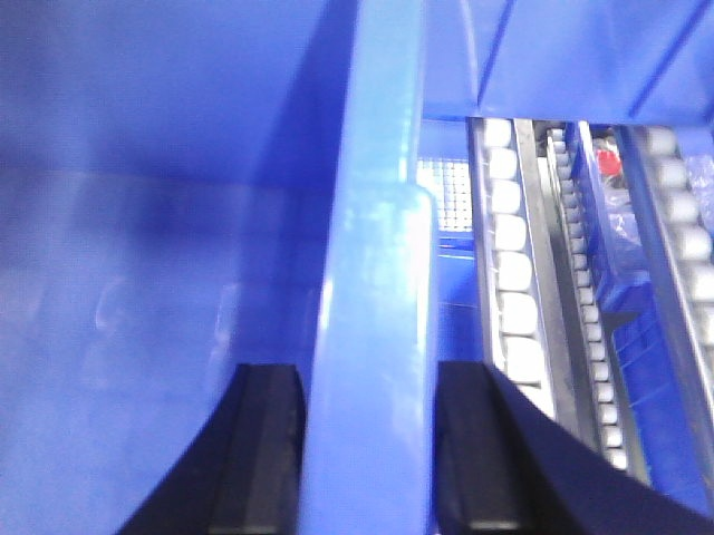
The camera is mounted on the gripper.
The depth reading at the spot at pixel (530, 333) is 396 millimeters.
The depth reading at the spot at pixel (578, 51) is 413 millimeters.
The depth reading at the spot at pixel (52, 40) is 214 millimeters.
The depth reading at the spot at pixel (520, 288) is 413 millimeters.
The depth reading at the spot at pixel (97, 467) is 246 millimeters.
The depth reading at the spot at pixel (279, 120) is 253 millimeters.
